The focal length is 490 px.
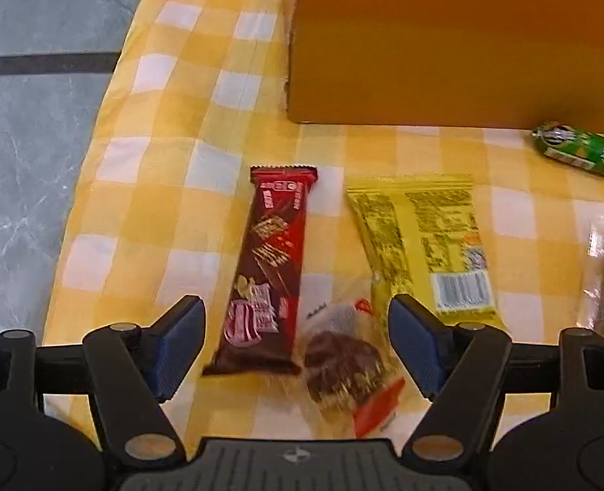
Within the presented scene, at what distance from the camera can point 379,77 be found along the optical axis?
0.234 m

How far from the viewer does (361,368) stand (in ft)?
0.600

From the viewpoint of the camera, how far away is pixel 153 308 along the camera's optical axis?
21.7 centimetres

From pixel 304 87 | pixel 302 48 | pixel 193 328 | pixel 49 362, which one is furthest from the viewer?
pixel 304 87

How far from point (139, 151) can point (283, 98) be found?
8.9cm

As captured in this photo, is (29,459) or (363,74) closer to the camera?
(29,459)

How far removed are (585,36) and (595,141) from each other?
0.071m

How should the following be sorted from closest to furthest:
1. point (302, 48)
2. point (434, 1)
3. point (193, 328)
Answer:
point (193, 328)
point (434, 1)
point (302, 48)

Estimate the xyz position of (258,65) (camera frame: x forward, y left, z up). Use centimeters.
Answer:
(28.7, 2.7, 11.0)

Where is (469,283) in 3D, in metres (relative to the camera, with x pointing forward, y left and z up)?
(0.218, -0.077, -0.019)

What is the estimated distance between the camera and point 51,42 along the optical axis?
32.22 inches

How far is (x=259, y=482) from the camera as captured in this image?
0.057 metres

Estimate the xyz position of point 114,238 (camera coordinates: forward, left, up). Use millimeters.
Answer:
(231, 93, 2)

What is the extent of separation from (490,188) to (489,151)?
26 millimetres

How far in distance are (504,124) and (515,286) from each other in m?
0.101

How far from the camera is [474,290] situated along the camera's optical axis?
0.711 feet

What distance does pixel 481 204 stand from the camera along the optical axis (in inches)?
9.86

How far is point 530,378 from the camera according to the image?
91mm

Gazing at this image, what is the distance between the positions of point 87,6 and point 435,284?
97.7cm

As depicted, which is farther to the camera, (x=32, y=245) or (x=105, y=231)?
(x=32, y=245)

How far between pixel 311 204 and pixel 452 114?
9.8 centimetres

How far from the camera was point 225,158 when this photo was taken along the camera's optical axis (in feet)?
0.825

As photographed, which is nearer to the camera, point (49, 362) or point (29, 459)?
point (29, 459)
